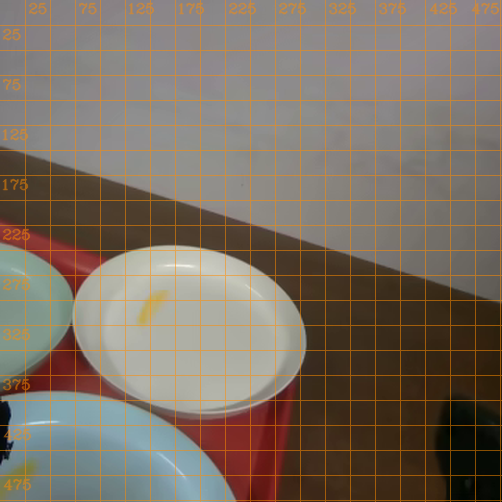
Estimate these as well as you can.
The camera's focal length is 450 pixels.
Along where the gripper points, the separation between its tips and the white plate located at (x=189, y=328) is 25 cm.
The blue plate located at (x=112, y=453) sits 21 cm from the gripper's fingertips.
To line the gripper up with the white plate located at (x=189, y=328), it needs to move 3 cm left.
